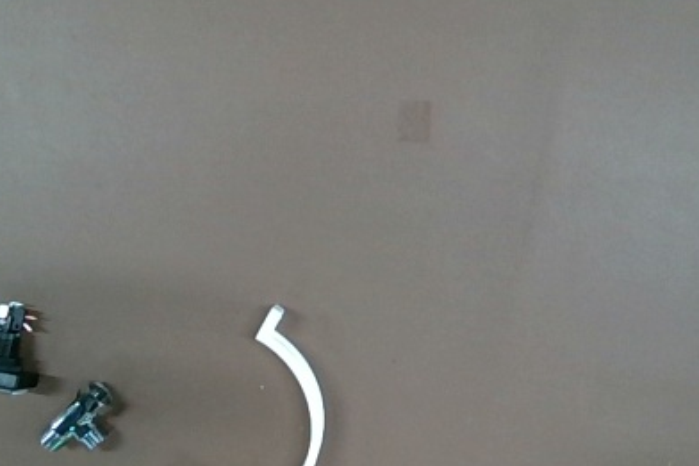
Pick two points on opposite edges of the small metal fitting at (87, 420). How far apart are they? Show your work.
True span ≈ 5.5 cm
Edges: (62, 447), (113, 393)
Apparent span = √((113 − 62)² + (447 − 393)²) = 74 px
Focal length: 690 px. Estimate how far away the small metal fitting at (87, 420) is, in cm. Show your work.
Depth = focal length × true span / apparent span = 690 × 5.5 / 74 = 51.3 cm
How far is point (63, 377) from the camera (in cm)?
51.8
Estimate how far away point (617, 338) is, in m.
0.501
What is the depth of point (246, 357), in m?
0.512
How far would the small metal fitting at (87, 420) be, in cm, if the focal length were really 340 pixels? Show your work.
Depth = focal length × true span / apparent span = 340 × 5.5 / 74 = 25.3 cm
